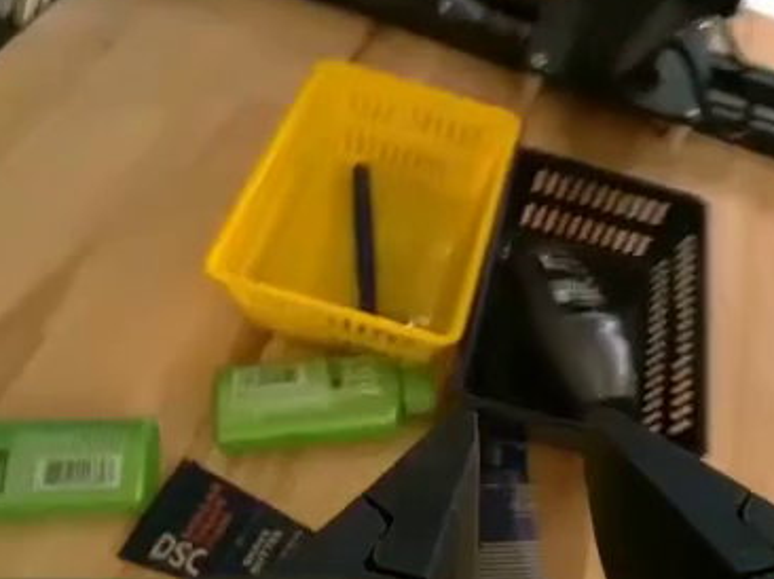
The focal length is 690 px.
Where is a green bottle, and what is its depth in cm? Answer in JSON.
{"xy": [43, 465], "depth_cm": 26.3}
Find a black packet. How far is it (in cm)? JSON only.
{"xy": [212, 533], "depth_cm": 27.2}
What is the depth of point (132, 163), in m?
0.377
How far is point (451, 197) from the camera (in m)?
0.403
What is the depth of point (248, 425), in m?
0.293
